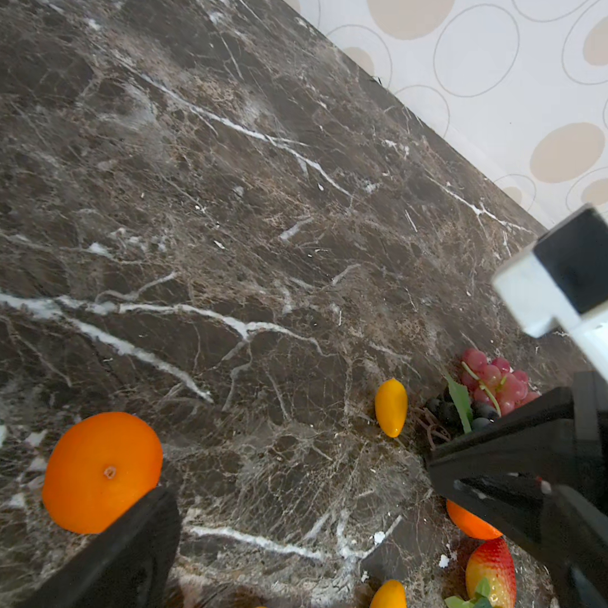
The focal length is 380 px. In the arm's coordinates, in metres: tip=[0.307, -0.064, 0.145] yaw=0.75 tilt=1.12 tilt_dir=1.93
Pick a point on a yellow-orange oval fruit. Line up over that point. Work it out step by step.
Yellow-orange oval fruit: at (390, 400)
Spot straight below the gripper: (183, 523)
Error right in the picture ~ 0.123 m
Error up in the picture ~ 0.072 m
Picture right, in the arm's axes = (cos(yaw), sin(yaw)) = (cos(0.75), sin(0.75)) = (0.732, 0.682)
Picture up, in the arm's axes = (-sin(yaw), cos(yaw)) = (-0.682, 0.732)
Move = error right * picture right + error up * picture up = 0.123 * (0.732, 0.682) + 0.072 * (-0.682, 0.732) = (0.041, 0.137) m
Goal = tip + move = (0.307, -0.064) + (0.041, 0.137) = (0.348, 0.073) m
Distance to move = sqrt(0.041**2 + 0.137**2) = 0.143 m
Lined up already (within 0.02 m)? 0.143 >= 0.02, so no
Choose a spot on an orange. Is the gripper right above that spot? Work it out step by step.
Orange: at (103, 468)
Spot straight below the gripper: (183, 523)
Error right in the picture ~ -0.045 m
Error up in the picture ~ 0.018 m
Picture right, in the arm's axes = (cos(yaw), sin(yaw)) = (cos(0.75), sin(0.75)) = (0.732, 0.682)
Picture up, in the arm's axes = (-sin(yaw), cos(yaw)) = (-0.682, 0.732)
Move = error right * picture right + error up * picture up = -0.045 * (0.732, 0.682) + 0.018 * (-0.682, 0.732) = (-0.045, -0.018) m
Goal = tip + move = (0.307, -0.064) + (-0.045, -0.018) = (0.262, -0.082) m
Distance to move = sqrt((-0.045)**2 + (-0.018)**2) = 0.048 m
Lined up (within 0.02 m)? 0.048 >= 0.02, so no
